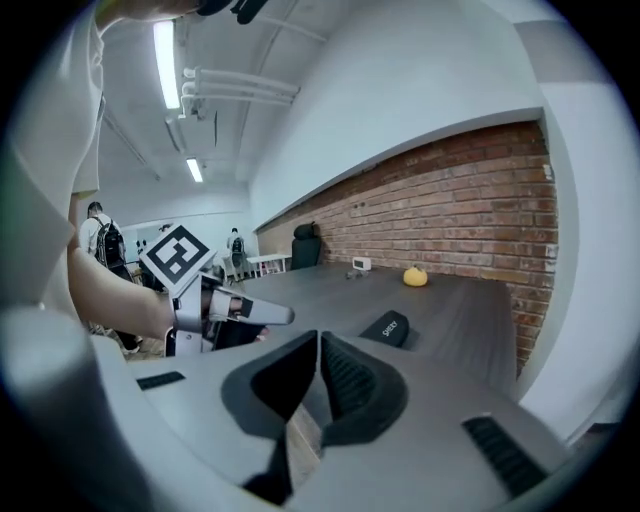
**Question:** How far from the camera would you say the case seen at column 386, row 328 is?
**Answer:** 25.2cm.

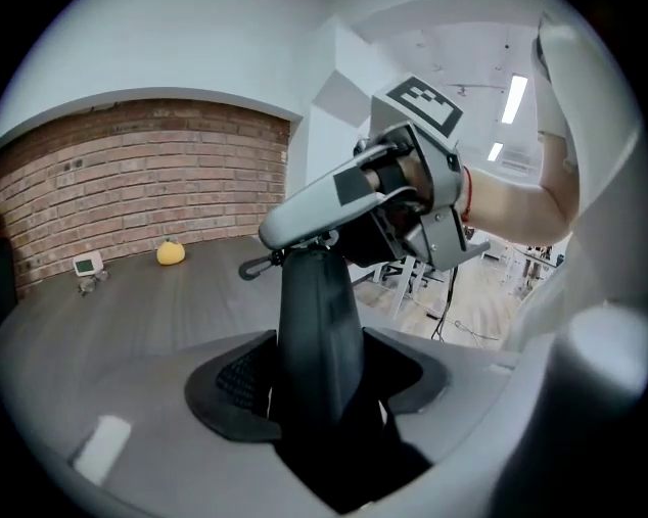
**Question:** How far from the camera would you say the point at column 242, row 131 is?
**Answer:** 57.5cm.

